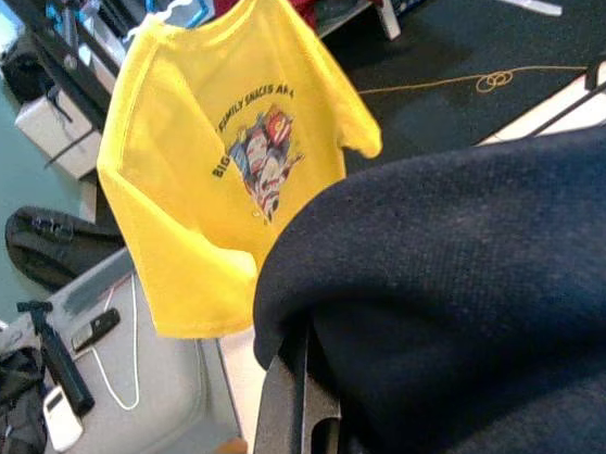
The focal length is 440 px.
If you stretched a string from the surface at (81, 379) straight to the surface at (563, 98), how long would it be?
=> about 140.2cm
Measured from the camera, is the surface at (213, 186) farther than the surface at (81, 379)? Return a boolean.
=> false
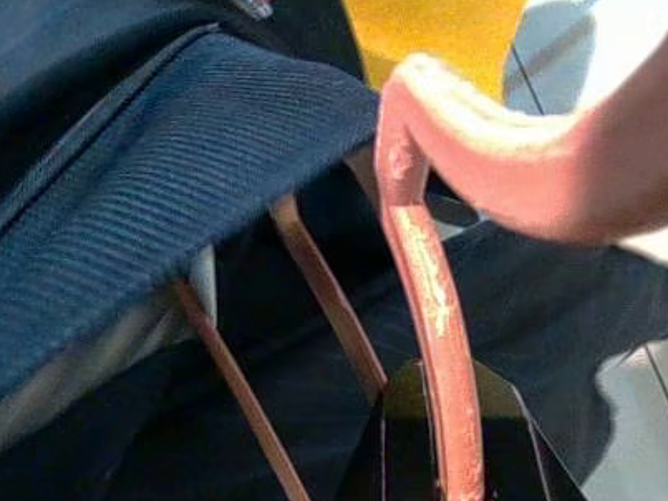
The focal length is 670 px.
If you stretched a string from the surface at (425, 153) straight to the surface at (388, 483), how long would it be?
=> about 3.5cm
Measured from the camera, is the surface at (527, 65) farther than the surface at (388, 483)? Return a boolean.
=> true
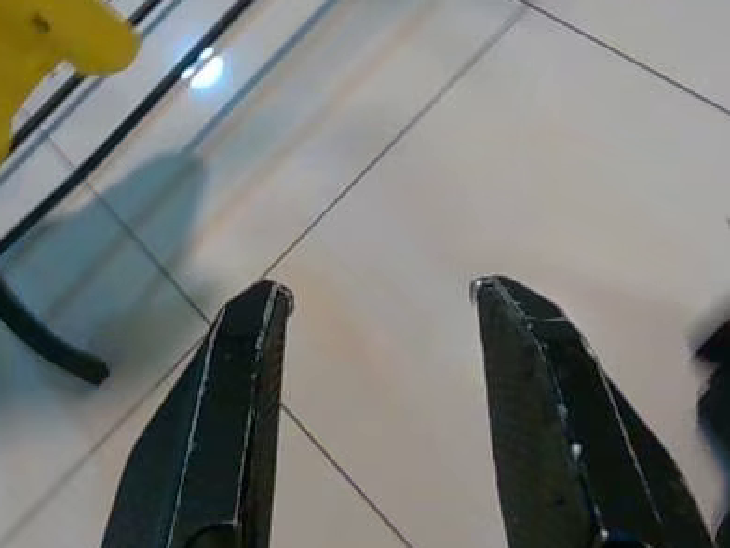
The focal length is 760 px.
If you stretched a string from the surface at (358, 224) straight to the surface at (343, 116), how long would it be?
=> about 15.0cm
Measured from the camera, is the surface at (390, 51) farther than the surface at (390, 493)? Return a boolean.
=> true
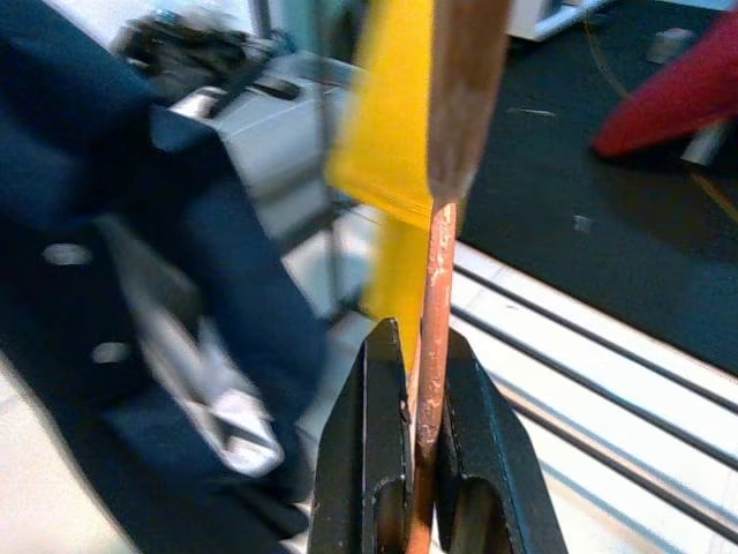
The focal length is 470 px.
If you stretched a string from the surface at (456, 410) straight to the surface at (431, 498), how long would it be?
=> about 1.4cm
Measured from the camera, is the surface at (482, 466) farther than the surface at (687, 485)? Return a boolean.
=> false
